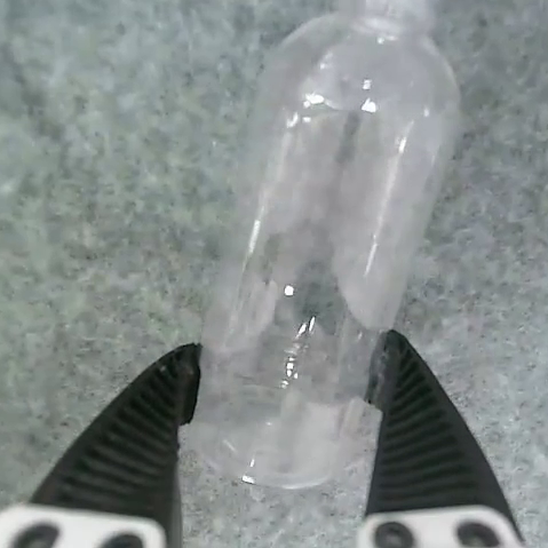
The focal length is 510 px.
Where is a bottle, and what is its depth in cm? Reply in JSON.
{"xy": [355, 117], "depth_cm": 11.4}
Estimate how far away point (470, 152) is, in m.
0.130
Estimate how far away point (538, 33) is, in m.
0.121
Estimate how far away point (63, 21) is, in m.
0.112
